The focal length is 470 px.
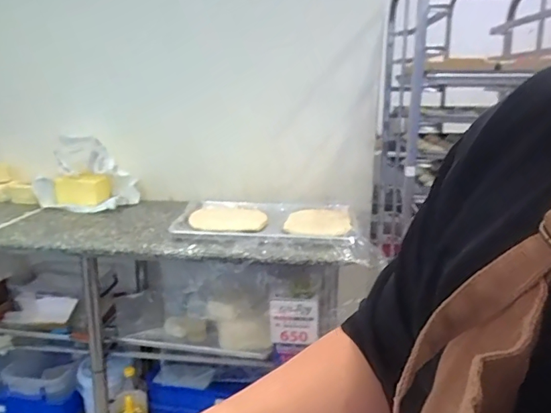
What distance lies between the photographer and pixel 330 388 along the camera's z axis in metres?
0.383

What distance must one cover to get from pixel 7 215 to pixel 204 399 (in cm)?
111.3

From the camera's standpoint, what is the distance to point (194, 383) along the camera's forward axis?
68.61 inches

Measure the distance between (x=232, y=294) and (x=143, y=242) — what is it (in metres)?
0.341

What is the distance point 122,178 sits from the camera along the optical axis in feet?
6.610

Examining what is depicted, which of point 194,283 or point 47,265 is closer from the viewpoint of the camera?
point 194,283

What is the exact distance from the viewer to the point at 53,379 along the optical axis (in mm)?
1961

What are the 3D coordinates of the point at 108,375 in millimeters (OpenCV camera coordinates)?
(-647, 657, 1836)

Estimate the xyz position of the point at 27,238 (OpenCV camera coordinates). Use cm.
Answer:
(-85.5, 11.0, 162.7)

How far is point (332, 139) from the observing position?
1.952 metres

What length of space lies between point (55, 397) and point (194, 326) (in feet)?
2.495

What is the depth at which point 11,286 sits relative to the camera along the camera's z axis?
209.6cm

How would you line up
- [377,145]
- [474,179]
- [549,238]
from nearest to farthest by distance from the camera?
[549,238], [474,179], [377,145]

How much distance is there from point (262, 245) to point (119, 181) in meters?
0.911

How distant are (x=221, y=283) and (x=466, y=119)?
0.918 meters

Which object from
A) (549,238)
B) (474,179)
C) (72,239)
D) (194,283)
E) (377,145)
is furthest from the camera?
(377,145)

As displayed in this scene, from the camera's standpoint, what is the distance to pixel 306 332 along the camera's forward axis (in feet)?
4.850

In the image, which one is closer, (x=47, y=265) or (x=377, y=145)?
(x=377, y=145)

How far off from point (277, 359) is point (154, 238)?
0.578 m

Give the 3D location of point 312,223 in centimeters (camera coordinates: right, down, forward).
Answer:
(12.8, 6.0, 165.2)

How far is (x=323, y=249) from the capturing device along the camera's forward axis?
140.5 centimetres

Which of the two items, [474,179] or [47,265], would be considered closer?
[474,179]

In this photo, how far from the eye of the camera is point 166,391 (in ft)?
6.338
